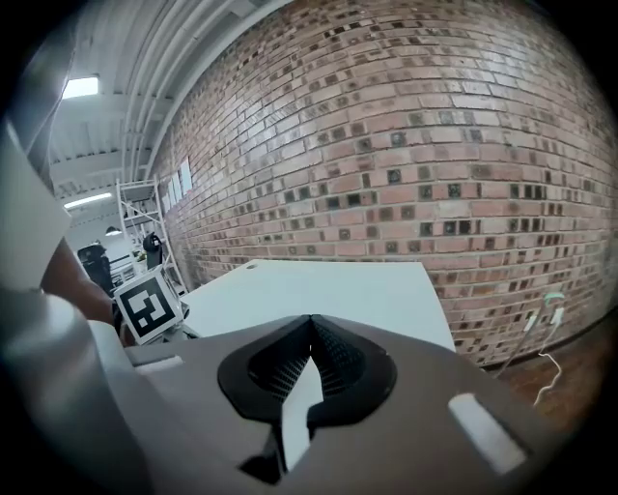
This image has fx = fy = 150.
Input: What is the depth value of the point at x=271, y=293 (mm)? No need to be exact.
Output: Somewhere near 425 millimeters.
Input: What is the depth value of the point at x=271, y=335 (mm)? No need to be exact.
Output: Somewhere near 72 millimeters.
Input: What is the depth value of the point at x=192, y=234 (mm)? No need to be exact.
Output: Somewhere near 1177 millimeters.
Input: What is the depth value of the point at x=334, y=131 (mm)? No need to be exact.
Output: Somewhere near 440 millimeters.
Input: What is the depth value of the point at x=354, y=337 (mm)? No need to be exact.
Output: Somewhere near 71 millimeters.
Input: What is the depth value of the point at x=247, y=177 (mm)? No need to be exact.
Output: Somewhere near 673 millimeters.
